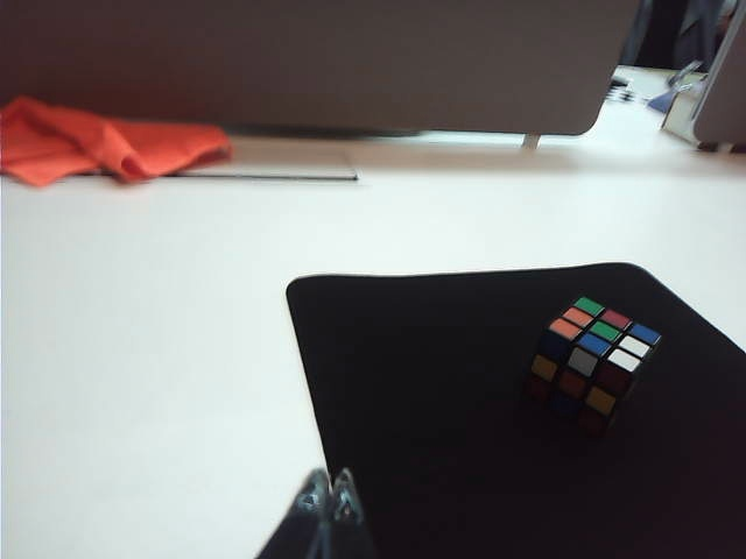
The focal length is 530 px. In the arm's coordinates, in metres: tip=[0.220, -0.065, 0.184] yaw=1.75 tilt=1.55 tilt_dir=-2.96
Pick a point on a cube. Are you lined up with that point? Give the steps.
Cube: at (590, 365)
Spot straight below the gripper: below the image
Offset right in the image ≈ 0.147 m
Offset up in the image ≈ 0.194 m
Image right, in the arm's axes = (cos(yaw), sin(yaw)) = (cos(1.75), sin(1.75)) = (-0.178, 0.984)
Image up, in the arm's axes = (-sin(yaw), cos(yaw)) = (-0.984, -0.178)
Move = offset right × image right + offset up × image up = 0.147 × (-0.178, 0.984) + 0.194 × (-0.984, -0.178) = (-0.217, 0.110) m
Goal = tip + move = (0.220, -0.065) + (-0.217, 0.110) = (0.003, 0.045) m
Length of the move = √((-0.217)² + 0.110²) = 0.243 m
Lined up (within 0.02 m)? 0.243 ≥ 0.02, so no
